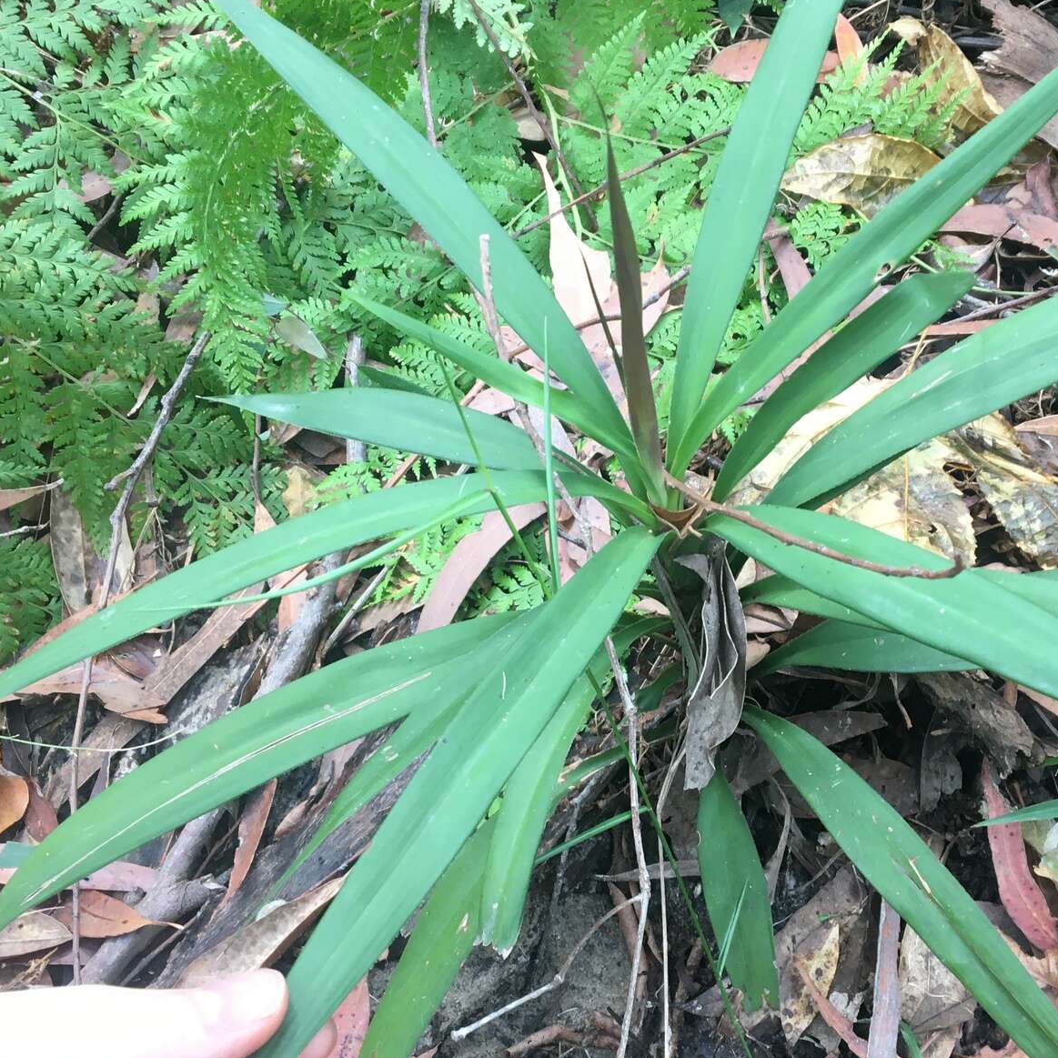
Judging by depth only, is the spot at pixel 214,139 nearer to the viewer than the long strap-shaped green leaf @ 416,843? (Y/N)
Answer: N
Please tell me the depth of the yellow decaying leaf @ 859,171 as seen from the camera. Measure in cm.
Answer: 67.0 cm
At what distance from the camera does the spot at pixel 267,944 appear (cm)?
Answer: 58.6 cm
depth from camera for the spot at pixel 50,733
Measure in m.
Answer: 0.702 m
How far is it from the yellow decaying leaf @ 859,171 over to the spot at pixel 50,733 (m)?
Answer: 0.529 m
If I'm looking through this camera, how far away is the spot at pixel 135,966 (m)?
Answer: 0.627 m
